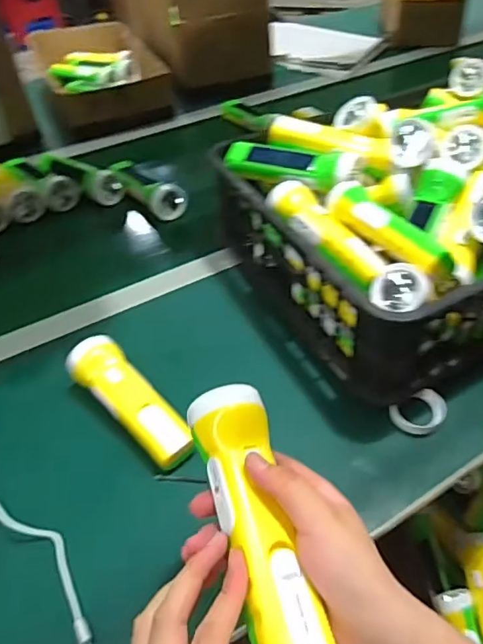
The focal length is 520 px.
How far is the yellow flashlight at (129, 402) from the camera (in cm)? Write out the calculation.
Edges: (76, 345), (186, 458)
True span: about 16.5 cm
Apparent span = sqrt((186 - 76)^2 + (458 - 345)^2) = 158 px
Distance from the camera = focal length * true span / apparent span = 520 * 16.5 / 158 = 54.3 cm
